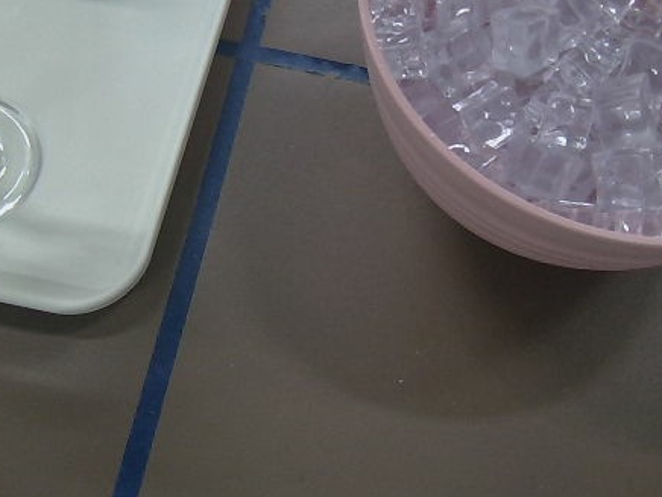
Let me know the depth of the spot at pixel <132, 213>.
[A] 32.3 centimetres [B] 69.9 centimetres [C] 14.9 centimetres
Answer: [A] 32.3 centimetres
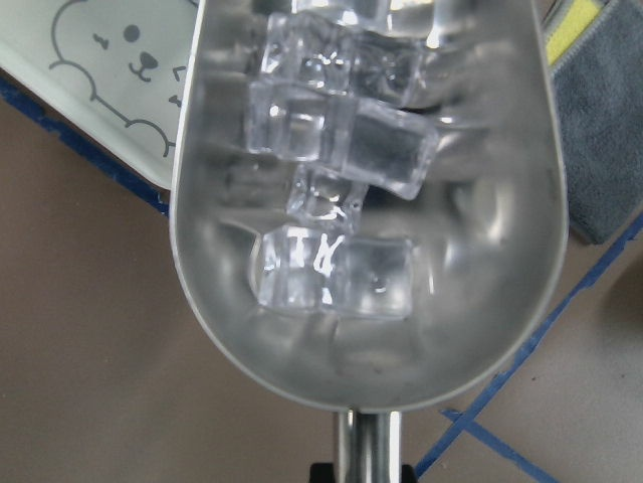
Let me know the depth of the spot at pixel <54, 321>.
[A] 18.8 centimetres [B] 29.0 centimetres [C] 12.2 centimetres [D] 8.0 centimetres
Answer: [B] 29.0 centimetres
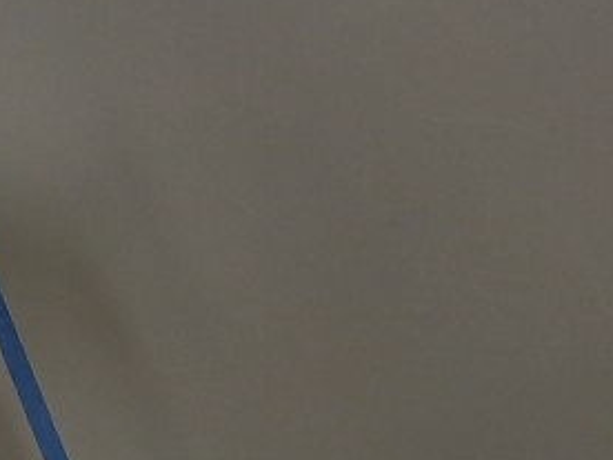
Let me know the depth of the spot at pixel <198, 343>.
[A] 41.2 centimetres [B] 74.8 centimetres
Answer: [A] 41.2 centimetres
